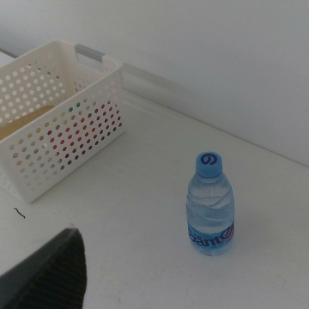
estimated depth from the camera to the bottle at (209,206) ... 0.467 m
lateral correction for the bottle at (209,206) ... 0.028 m to the right
